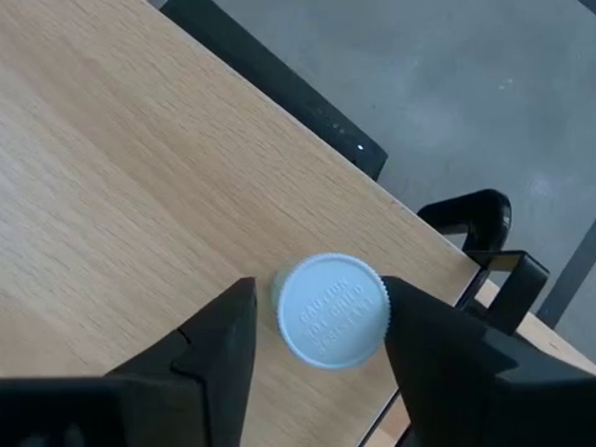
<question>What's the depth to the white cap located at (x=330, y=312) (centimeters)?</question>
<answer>About 8.7 centimetres.</answer>
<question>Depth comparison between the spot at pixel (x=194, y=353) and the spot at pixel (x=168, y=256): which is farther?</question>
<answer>The spot at pixel (x=168, y=256) is the farther one.</answer>
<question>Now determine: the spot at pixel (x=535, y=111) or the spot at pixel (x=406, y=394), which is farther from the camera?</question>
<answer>That's the spot at pixel (x=535, y=111).</answer>
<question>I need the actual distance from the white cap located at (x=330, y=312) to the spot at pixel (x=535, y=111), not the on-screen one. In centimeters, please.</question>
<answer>It comes to 147.8 centimetres.</answer>
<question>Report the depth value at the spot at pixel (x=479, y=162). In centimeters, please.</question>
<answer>Roughly 125.7 centimetres from the viewpoint.</answer>
